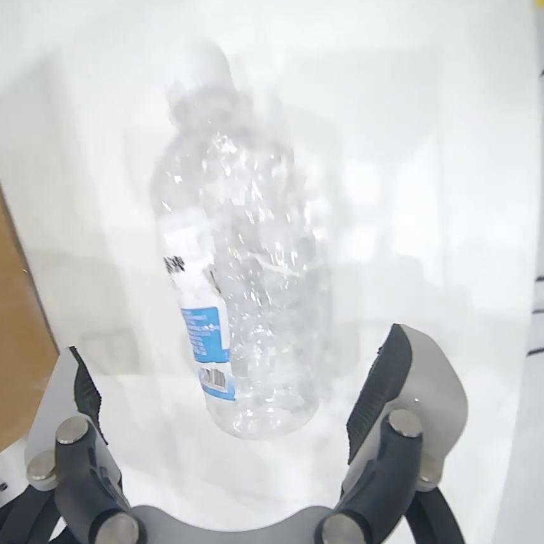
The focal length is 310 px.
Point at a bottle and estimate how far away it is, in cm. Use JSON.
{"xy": [238, 240], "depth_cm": 13.4}
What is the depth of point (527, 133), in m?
0.114
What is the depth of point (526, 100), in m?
0.110
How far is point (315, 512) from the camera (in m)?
0.062
